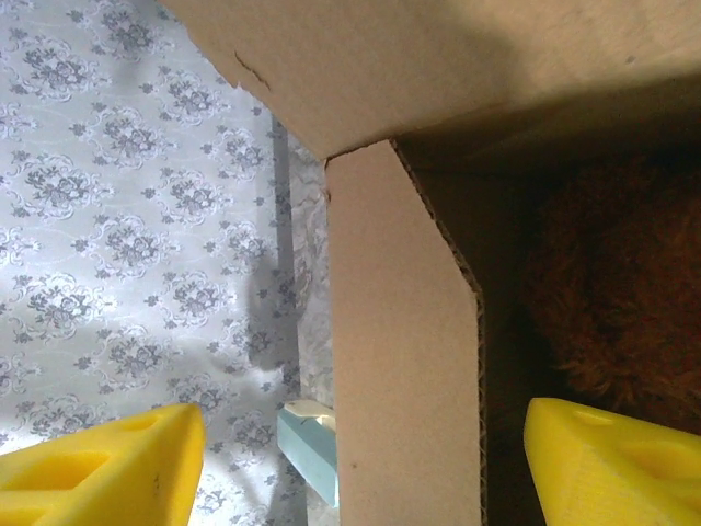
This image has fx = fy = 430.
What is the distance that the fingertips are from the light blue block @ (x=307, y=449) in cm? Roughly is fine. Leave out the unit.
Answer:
30
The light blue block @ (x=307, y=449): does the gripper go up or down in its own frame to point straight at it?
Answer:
down
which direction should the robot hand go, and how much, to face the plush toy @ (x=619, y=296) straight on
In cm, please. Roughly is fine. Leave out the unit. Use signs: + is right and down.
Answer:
+8, +0
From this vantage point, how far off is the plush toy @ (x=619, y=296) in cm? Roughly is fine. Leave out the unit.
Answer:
14
